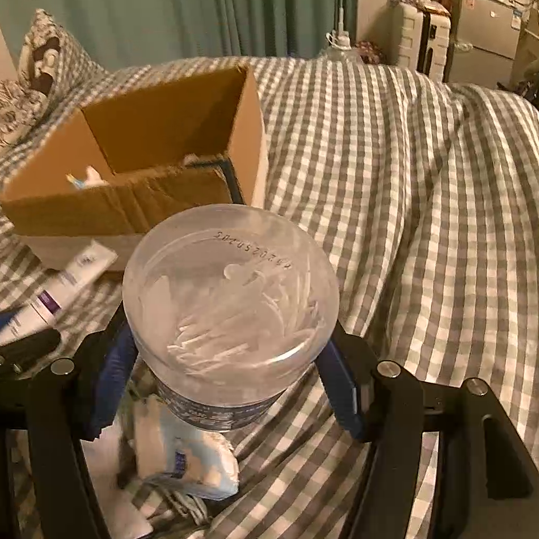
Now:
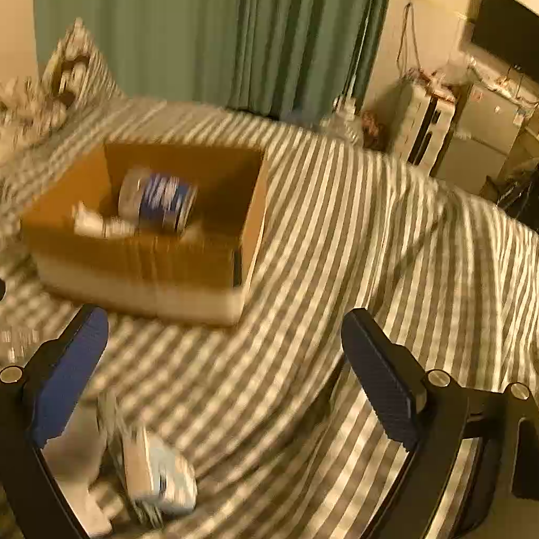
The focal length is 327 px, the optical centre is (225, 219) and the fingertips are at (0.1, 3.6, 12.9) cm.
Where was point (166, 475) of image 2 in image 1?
[187, 453]
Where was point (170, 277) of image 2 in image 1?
[159, 215]
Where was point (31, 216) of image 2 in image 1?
[11, 195]
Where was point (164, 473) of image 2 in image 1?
[184, 450]
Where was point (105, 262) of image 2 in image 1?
[90, 219]
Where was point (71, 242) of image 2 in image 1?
[49, 207]
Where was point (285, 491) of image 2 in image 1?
[348, 458]
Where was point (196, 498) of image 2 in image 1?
[237, 480]
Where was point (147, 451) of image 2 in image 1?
[160, 427]
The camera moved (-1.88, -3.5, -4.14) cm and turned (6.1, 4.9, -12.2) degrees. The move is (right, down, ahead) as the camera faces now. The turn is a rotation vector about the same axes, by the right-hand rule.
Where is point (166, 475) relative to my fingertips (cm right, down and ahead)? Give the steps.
Same point in image 1: (187, 453)
Lens distortion: large, but it has little effect on this depth
With the camera's turn undone = (187, 453) rotated by (-6.1, -4.9, 12.2) degrees = (95, 497)
Parallax in x = 95 - 166 = -71 px
Pixels from centre = 95 - 225 = -130 px
Depth = (focal length * move right - pixels from centre * move ahead) / parallax = (327 * (-1.88) - (-130) * (-4.14)) / (-71) = (-614.76 - 538.2) / (-71) = -1152.96 / (-71) = 16.2 cm
Right of the camera ~ -3.9 cm
Down from the camera ~ 16.8 cm
Offset = (right, down, depth) - fingertips = (-3.9, 16.8, 16.2) - (0.1, 3.6, 12.9) = (-4.0, 13.2, 3.3) cm
Would closing now pinch that exact spot? no
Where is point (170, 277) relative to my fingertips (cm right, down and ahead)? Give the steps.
Same point in image 1: (159, 215)
Lens distortion: small
With the camera's turn undone = (159, 215) rotated by (-6.1, -4.9, 12.2) degrees = (128, 233)
Parallax in y = 233 - 277 = -44 px
Pixels from centre = 233 - 219 = 14 px
Depth = (focal length * move down - pixels from centre * move ahead) / parallax = (327 * (-3.5) - 14 * (-4.14)) / (-44) = (-1144.5 - (-57.96)) / (-44) = -1086.54 / (-44) = 24.7 cm
Right of the camera ~ -4.2 cm
Down from the camera ~ 4.5 cm
Offset = (right, down, depth) - fingertips = (-4.2, 4.5, 24.7) - (0.1, 3.6, 12.9) = (-4.3, 0.9, 11.8) cm
Would closing now pinch that exact spot? no
